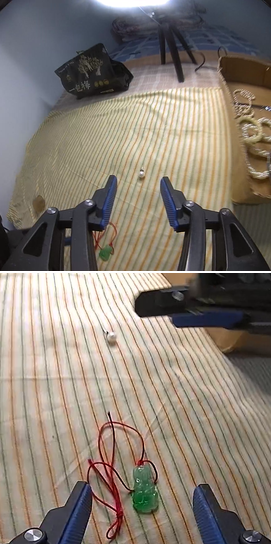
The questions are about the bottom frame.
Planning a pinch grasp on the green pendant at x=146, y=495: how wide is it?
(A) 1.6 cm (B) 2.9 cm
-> (A) 1.6 cm
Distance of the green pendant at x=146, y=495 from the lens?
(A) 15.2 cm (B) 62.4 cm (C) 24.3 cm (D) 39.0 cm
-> (A) 15.2 cm
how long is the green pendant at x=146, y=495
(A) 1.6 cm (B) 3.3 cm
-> (B) 3.3 cm
